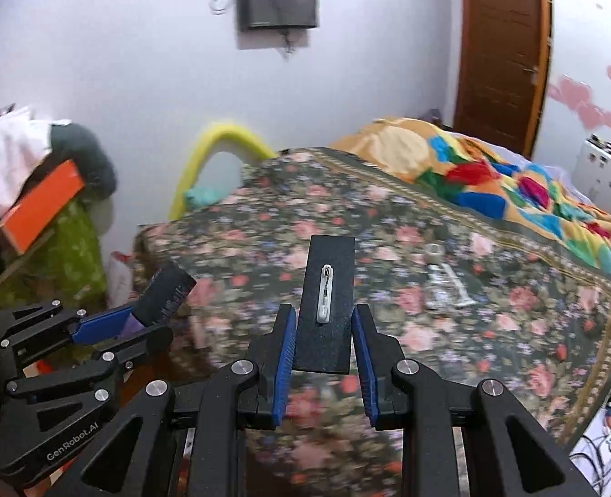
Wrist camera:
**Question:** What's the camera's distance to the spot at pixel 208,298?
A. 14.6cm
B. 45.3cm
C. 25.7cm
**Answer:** B

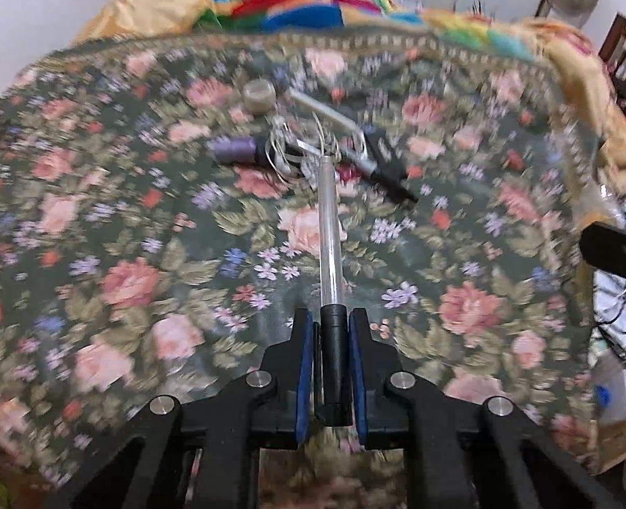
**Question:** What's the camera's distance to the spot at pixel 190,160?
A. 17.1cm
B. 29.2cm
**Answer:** B

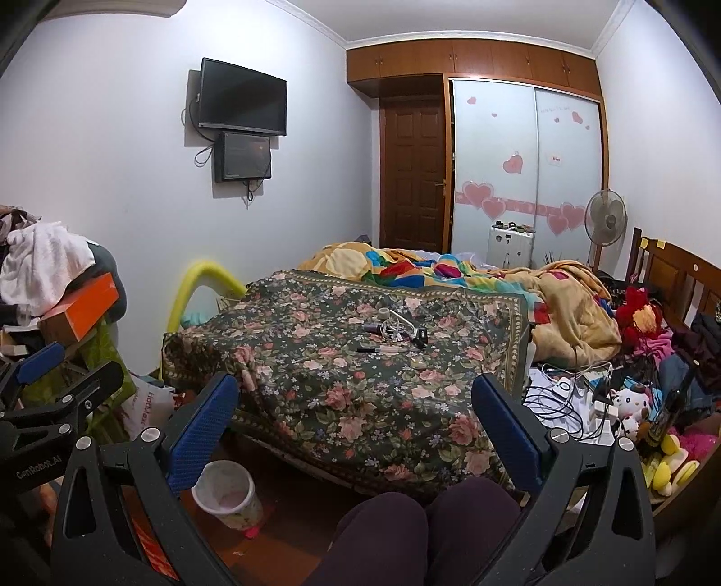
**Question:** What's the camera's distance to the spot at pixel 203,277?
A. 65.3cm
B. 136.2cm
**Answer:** B

